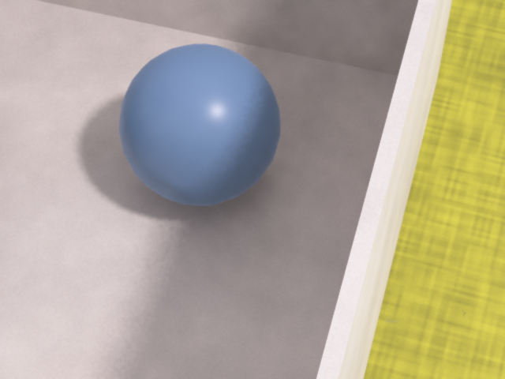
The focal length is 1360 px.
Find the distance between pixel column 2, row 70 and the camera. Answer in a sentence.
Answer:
The depth is 24.5 inches.
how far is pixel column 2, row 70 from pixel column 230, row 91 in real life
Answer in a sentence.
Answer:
I get 5.5 inches.
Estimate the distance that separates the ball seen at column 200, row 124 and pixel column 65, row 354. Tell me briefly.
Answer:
Straight line: 4.1 inches.
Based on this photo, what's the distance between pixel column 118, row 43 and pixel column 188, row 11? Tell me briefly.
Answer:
1.4 inches or so.
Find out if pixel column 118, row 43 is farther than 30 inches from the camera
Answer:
No
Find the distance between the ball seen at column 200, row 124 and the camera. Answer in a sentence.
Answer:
It's 20.8 inches away.
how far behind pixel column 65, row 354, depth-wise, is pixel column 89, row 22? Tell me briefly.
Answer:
Looks like 4.2 inches.
